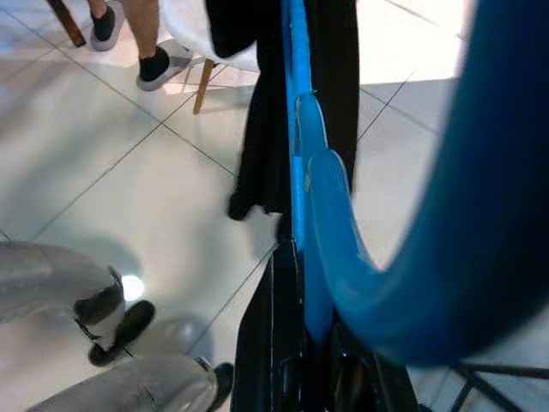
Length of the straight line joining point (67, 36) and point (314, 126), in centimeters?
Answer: I get 137.8 cm.
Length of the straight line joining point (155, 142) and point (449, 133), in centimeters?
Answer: I get 105.1 cm.
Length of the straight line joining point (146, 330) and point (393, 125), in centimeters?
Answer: I get 86.2 cm.
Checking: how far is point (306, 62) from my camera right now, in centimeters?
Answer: Estimated at 12.7 cm.
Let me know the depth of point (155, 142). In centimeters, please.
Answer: 101.7 cm or so.
